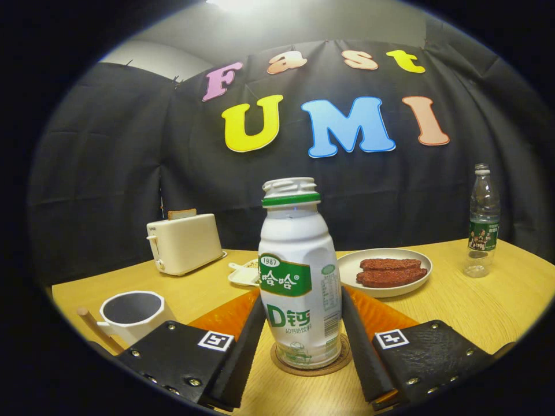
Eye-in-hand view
camera to pixel <214, 189> distance pls
Use centimeters. Answer: 98.7cm.
is pixel <380, 262> more distant from the lens than pixel <377, 316> Answer: Yep.
How far does pixel <199, 233> lie from the point of view of this shot, in centimeters? Answer: 56.1cm.
Compare the depth of pixel <378, 288> and pixel <281, 286>. Which is farther? Answer: Pixel <378, 288>.
Where along the depth axis is pixel <439, 118>, counting from the camera, in centimeters? Answer: 52.2cm.
Next, the distance between pixel <214, 189> and pixel <377, 316>. Use centimeters. Answer: 100.6cm.
